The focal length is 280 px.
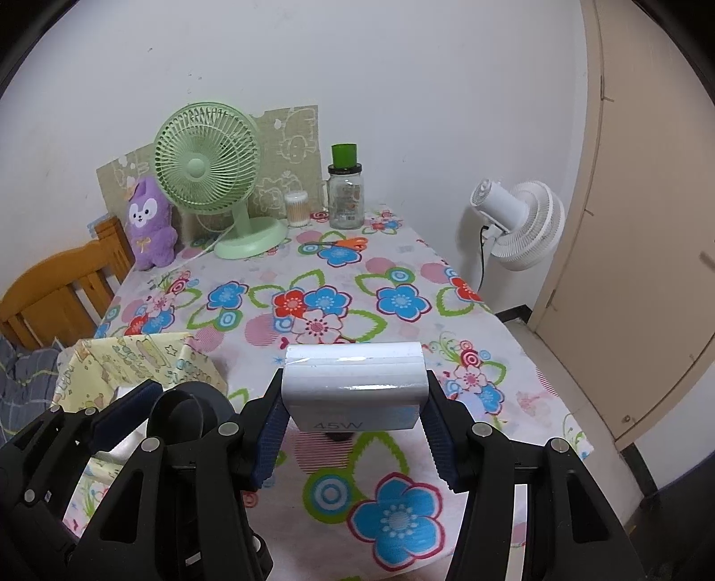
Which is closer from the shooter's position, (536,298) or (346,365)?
(346,365)

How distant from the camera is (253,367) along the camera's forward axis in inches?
12.60

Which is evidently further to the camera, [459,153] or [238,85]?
[459,153]

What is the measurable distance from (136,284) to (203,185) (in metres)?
0.308

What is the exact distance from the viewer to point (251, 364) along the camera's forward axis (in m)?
0.323

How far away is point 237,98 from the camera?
0.443 metres

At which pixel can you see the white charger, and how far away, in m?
(353,384), 0.098 m

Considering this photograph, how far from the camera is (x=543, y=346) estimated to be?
121.3cm

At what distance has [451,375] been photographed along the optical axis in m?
0.303

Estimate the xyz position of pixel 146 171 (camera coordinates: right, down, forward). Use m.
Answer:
(-0.510, -0.330, 0.465)

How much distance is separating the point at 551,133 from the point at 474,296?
855 mm

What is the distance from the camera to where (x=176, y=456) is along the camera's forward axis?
0.062 metres

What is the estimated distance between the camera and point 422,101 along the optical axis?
0.554 meters

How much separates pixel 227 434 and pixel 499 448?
3.21 inches

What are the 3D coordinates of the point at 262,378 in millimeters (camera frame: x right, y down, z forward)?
(-111, 86, 308)

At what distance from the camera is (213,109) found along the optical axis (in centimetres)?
30.7

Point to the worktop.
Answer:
(357, 277)

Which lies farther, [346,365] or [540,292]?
[540,292]

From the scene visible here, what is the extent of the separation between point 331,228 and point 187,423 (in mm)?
544
